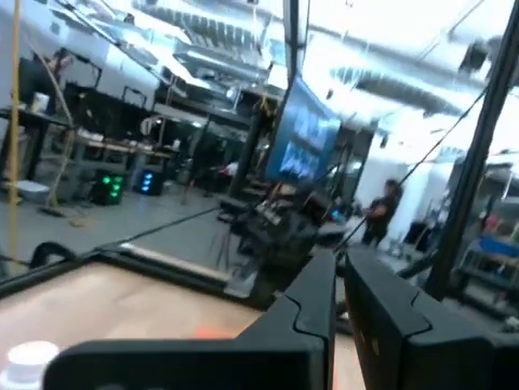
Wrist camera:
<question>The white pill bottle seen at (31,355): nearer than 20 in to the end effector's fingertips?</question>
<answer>Yes.</answer>
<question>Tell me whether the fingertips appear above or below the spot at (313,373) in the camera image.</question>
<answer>Above.</answer>
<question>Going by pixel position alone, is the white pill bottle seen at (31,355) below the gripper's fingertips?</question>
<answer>Yes.</answer>
